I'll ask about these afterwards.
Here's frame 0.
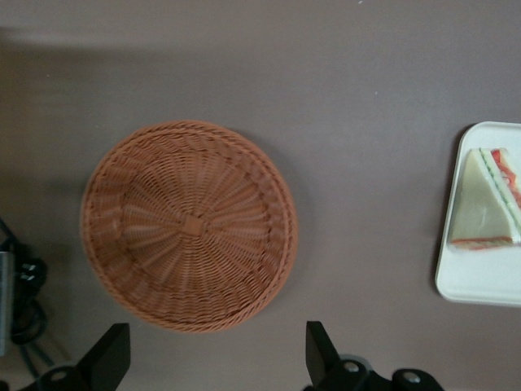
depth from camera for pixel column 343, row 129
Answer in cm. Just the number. 45.2
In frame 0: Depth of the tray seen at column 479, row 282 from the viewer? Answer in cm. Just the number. 48.1
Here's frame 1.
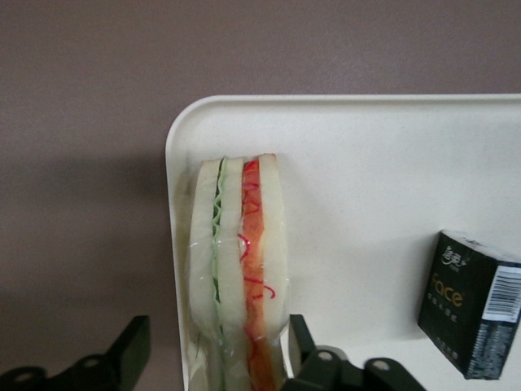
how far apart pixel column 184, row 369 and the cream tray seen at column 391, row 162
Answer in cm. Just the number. 20.8
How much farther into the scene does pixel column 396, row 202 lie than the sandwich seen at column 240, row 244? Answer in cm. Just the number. 6.8
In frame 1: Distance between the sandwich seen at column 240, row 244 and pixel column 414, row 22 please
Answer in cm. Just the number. 17.7
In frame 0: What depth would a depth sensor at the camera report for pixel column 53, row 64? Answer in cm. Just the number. 44.6
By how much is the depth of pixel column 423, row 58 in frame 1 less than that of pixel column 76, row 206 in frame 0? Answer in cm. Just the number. 27.6
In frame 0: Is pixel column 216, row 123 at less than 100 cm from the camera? Yes.
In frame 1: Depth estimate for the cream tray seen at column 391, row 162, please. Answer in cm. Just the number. 21.1
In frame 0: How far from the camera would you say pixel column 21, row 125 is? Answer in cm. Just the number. 46.0
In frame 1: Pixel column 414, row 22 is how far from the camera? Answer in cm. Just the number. 19.7
